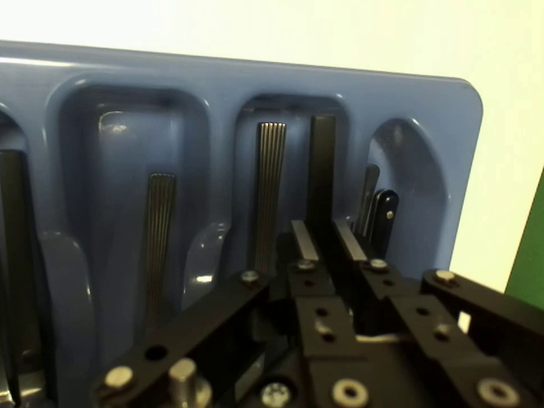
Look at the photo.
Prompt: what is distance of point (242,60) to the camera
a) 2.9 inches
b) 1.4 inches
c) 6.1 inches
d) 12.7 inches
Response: c

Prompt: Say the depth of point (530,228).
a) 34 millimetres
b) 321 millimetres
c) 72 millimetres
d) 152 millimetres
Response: b

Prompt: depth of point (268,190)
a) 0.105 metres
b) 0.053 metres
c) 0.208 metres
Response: c

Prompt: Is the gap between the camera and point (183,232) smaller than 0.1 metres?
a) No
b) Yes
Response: a

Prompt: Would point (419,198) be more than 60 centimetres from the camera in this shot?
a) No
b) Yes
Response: a

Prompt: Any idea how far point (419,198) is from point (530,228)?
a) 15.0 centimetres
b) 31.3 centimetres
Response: a

